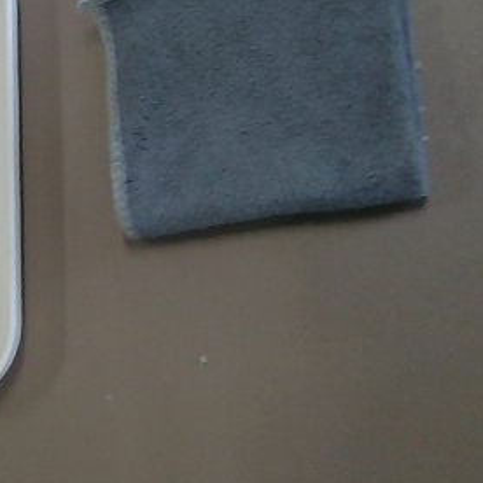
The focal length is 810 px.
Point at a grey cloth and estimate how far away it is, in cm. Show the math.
Position in the image: (258, 35)
Edge pixels: (109, 84), (409, 43)
Span in the image = √((409 - 109)² + (84 - 43)²) = 303 px
True span ≈ 12.5 cm
Depth = focal length · true span / span in the image = 810 · 12.5 / 303 = 33.4 cm
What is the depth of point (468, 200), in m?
0.299
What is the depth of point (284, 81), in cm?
32.6
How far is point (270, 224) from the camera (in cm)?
32.8
